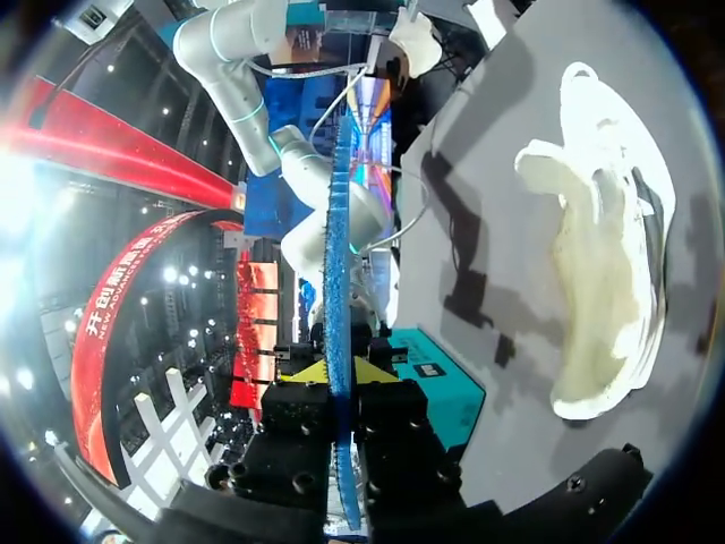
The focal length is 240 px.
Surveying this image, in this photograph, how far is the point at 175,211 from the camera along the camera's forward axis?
365.5 cm

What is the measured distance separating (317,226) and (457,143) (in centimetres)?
36.5

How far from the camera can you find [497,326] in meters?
0.329

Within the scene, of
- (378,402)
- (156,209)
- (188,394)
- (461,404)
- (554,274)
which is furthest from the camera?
(188,394)

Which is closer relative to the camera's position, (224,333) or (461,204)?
(461,204)

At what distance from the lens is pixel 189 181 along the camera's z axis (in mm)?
3313

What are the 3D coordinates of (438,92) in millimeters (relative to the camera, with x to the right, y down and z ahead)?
(868, -1852, 1857)

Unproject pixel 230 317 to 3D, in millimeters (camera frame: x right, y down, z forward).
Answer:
(-3262, 1215, 5615)

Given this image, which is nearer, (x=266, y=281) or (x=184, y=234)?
(x=184, y=234)

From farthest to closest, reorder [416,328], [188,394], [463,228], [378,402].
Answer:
[188,394] > [416,328] > [463,228] > [378,402]

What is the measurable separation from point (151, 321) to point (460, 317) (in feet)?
15.583

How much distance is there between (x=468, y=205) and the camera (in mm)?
428

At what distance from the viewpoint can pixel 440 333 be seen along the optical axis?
0.541m

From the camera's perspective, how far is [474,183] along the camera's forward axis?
40.3 cm

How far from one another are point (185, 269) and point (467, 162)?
5.255m

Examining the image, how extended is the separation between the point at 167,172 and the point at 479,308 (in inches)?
170.81

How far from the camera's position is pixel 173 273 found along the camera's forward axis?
12.304ft

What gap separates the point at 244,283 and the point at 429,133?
6069 millimetres

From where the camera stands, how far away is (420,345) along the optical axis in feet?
1.828

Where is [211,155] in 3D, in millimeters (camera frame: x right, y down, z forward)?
(-3289, -2647, 4306)

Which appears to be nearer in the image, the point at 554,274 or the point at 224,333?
the point at 554,274

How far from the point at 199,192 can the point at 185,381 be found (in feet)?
12.943

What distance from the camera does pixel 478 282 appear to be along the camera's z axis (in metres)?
0.396
